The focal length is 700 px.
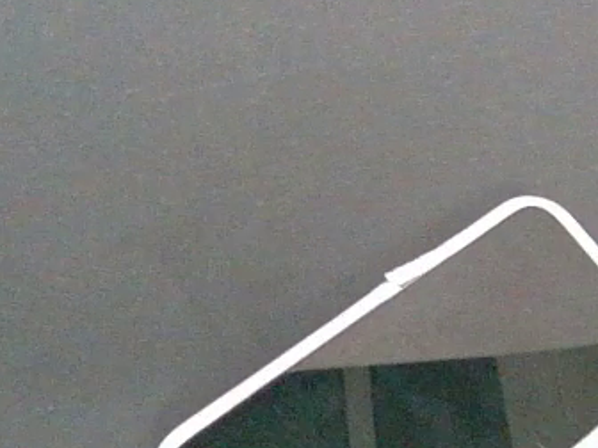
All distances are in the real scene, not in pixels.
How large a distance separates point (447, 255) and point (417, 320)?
0.025 m

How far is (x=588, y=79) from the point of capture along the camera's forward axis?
10.31 inches

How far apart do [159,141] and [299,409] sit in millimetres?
102

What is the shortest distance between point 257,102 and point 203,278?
0.220 feet

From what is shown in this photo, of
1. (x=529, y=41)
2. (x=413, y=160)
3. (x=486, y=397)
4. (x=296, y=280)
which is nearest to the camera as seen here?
(x=486, y=397)

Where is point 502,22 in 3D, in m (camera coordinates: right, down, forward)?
(0.079, -0.079, 0.271)

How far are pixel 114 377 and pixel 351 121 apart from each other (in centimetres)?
11.5

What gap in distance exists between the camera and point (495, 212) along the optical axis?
22.7cm

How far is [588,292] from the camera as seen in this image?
21.9 centimetres

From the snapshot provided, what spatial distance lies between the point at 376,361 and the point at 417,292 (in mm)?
27

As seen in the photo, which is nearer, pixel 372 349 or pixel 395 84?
pixel 372 349

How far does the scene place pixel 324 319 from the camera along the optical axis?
21.8 centimetres

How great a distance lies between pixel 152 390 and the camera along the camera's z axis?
20.7 centimetres

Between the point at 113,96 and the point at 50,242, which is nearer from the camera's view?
the point at 50,242

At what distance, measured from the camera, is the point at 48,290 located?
0.219 metres

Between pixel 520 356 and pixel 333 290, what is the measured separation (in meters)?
0.062

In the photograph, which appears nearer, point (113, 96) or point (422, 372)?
point (422, 372)

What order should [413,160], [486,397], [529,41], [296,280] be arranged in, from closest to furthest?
[486,397], [296,280], [413,160], [529,41]

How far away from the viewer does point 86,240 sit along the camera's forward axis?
8.90 inches

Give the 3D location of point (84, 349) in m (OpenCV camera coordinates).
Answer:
(-0.062, 0.037, 0.212)

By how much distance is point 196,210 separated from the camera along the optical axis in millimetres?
232

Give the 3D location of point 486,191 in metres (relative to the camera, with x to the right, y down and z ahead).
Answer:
(0.065, -0.012, 0.239)

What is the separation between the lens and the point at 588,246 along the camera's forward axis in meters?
0.223
